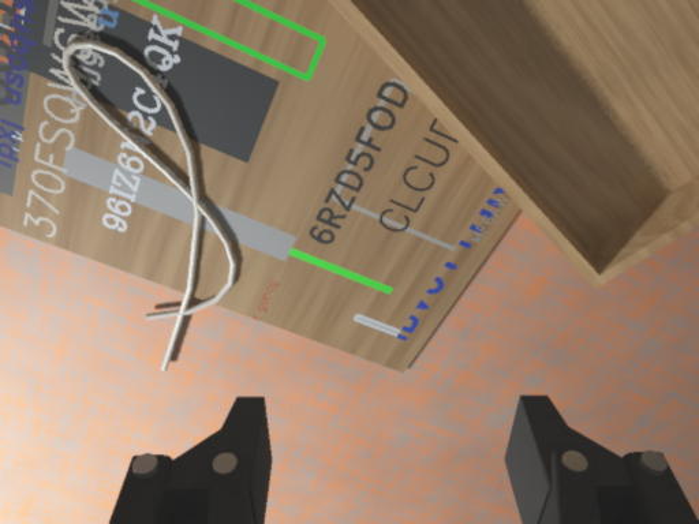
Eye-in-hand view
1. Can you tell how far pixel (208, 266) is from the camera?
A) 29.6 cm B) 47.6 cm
A
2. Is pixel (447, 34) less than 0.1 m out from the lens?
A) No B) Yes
A
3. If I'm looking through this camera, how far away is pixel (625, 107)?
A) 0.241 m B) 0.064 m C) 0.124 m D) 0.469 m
A
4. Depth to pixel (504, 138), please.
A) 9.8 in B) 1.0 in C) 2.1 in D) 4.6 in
A
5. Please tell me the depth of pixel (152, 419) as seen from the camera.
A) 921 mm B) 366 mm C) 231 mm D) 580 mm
B
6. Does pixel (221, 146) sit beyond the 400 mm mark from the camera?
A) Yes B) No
B
